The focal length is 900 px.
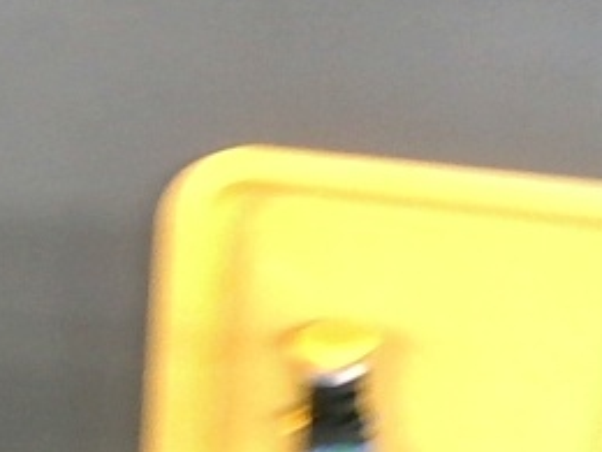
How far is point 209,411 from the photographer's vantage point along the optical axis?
440 mm

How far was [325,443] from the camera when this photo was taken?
415 mm

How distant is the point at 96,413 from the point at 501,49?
264 millimetres

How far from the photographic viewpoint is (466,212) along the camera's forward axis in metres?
0.421

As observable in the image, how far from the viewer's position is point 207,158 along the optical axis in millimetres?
391

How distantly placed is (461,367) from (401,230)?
0.075 m

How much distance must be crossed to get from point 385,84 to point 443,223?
0.069m

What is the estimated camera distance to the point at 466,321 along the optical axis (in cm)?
43.2

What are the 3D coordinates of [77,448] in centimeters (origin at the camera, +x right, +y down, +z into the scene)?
(-11.6, 11.6, 45.5)

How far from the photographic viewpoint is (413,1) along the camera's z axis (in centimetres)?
40.7

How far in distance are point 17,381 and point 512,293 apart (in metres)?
0.251

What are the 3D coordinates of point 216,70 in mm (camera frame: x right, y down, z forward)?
(-39, -70, 416)

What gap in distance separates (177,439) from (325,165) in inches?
5.84

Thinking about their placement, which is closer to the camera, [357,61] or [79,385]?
[357,61]

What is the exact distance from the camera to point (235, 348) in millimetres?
437

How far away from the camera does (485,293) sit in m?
0.429

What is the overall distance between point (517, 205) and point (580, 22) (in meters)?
0.086

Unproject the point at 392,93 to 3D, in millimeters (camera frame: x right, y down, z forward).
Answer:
(41, -59, 415)

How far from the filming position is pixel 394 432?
17.52 inches

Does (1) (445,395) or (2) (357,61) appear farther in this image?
(1) (445,395)
